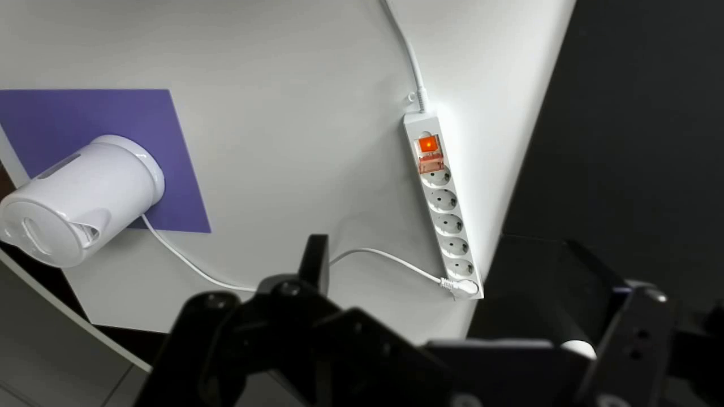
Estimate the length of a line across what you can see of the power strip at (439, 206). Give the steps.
Real size ~ 4.5 cm
Edge pixels: (428, 210), (459, 201)
Size in pixels = sqrt((459 - 428)**2 + (210 - 201)**2) = 32 px
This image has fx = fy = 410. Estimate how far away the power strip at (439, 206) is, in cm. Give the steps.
Distance from the camera = focal length * real size / size in pixels = 410 * 4.5 / 32 = 57.7 cm
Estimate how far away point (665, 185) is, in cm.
56.9
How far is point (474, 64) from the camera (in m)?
0.522
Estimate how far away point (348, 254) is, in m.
0.725
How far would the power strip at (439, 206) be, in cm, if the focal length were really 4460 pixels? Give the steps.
Distance from the camera = focal length * real size / size in pixels = 4460 * 4.5 / 32 = 627.2 cm
